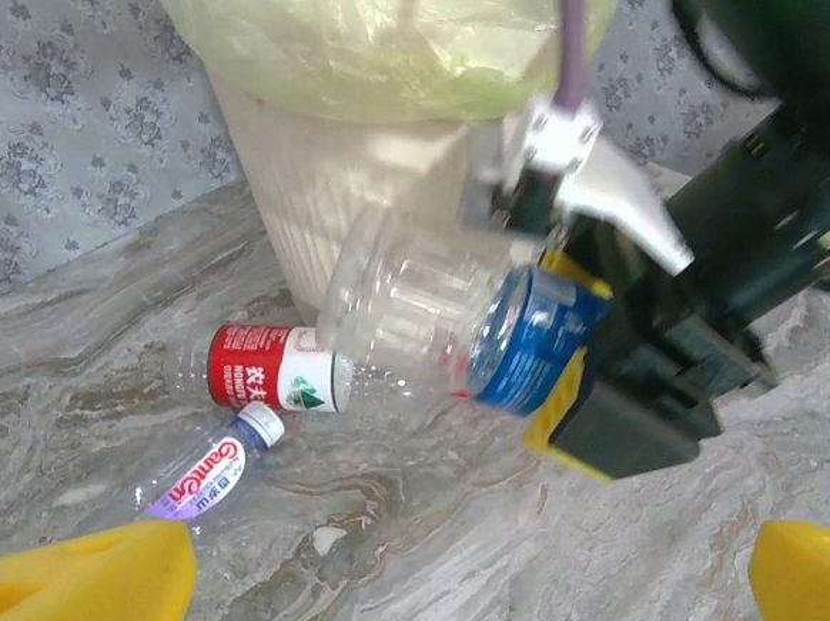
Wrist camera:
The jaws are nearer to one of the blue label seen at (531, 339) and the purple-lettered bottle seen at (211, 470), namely the blue label.
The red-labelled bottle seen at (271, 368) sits 33 cm from the gripper's fingertips.
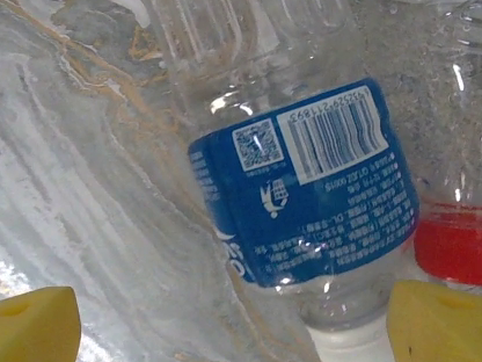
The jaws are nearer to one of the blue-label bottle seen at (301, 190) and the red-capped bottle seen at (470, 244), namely the blue-label bottle.
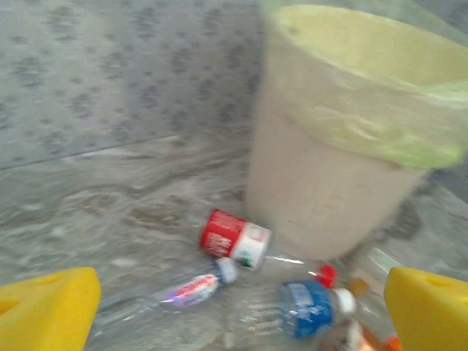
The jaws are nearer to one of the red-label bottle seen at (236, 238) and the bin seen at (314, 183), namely the bin.
